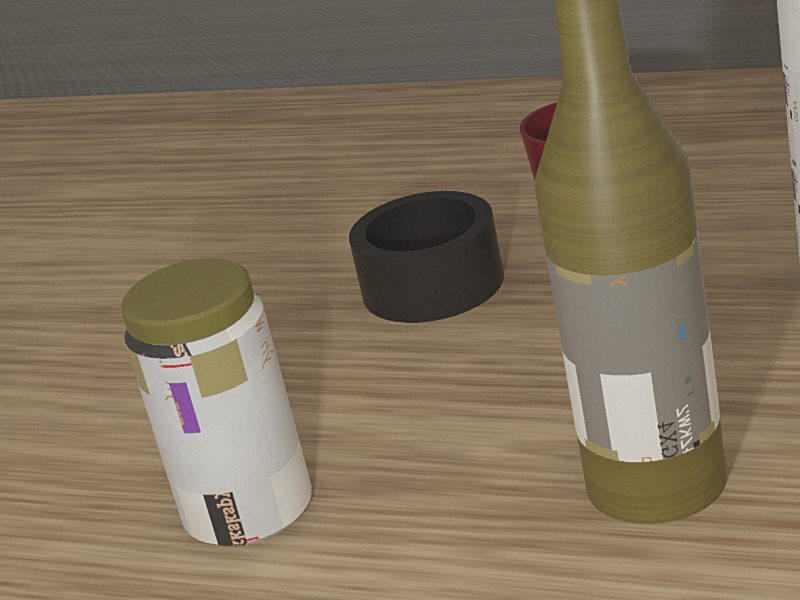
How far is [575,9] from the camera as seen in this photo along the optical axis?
0.756 metres

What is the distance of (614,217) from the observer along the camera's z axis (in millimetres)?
780

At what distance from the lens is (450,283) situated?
1.087 meters

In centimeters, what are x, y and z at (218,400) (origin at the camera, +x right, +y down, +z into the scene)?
(-9.5, 5.3, 86.8)

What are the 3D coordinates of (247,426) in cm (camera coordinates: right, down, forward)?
(-8.1, 6.7, 88.1)

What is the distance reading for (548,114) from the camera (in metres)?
1.107

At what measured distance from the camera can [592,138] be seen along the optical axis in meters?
0.776

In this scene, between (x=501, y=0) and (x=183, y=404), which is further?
(x=501, y=0)

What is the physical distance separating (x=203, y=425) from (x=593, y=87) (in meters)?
0.274

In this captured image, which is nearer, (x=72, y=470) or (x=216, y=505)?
(x=216, y=505)

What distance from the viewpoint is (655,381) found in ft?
2.700

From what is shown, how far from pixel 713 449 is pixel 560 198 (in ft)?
0.554

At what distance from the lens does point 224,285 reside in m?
0.871

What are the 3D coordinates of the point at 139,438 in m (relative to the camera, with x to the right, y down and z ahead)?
(-0.163, 0.087, 1.040)

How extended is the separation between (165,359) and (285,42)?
2.310 ft

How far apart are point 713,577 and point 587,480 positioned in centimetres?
9.5

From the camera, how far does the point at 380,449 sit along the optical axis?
0.976 m

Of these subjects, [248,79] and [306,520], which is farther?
[248,79]

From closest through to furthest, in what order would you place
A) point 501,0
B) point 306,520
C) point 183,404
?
point 183,404 < point 306,520 < point 501,0

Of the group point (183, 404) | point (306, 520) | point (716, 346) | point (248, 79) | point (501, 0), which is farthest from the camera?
point (248, 79)

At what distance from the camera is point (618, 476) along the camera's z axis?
2.813ft

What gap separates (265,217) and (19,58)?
461 mm

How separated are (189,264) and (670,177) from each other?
272 mm
